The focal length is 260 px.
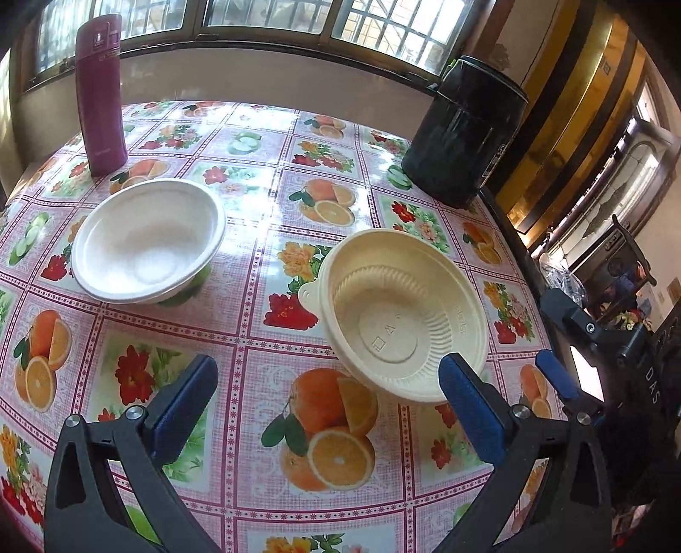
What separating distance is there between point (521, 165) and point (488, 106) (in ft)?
3.517

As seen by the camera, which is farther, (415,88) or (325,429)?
(415,88)

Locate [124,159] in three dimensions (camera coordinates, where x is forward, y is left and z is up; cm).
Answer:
(25.6, 28.4, 16.8)

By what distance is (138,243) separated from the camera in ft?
0.634

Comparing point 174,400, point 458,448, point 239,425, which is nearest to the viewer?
point 174,400

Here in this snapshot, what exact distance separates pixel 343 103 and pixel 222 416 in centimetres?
118.6

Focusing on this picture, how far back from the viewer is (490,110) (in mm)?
264

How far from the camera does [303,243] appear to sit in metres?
0.251

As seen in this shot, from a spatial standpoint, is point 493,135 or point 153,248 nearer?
point 153,248

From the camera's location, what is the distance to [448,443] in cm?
16.7

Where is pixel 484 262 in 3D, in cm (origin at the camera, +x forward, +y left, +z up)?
(32.7, -22.6, 2.4)

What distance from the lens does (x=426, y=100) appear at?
0.947 m

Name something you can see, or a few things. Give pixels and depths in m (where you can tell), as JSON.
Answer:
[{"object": "cream plastic bowl", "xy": [404, 315], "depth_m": 0.229}, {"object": "white bowl", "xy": [149, 245], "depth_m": 0.198}, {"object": "maroon flask", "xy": [100, 94]}, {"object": "black electric kettle", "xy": [464, 132], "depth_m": 0.309}, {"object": "table", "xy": [256, 141], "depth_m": 0.358}]

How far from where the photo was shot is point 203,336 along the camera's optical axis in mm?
172

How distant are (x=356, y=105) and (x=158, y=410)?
4.010 ft

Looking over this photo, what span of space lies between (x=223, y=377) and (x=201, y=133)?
379 millimetres

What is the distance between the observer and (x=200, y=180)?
10.84 inches

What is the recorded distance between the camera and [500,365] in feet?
0.738
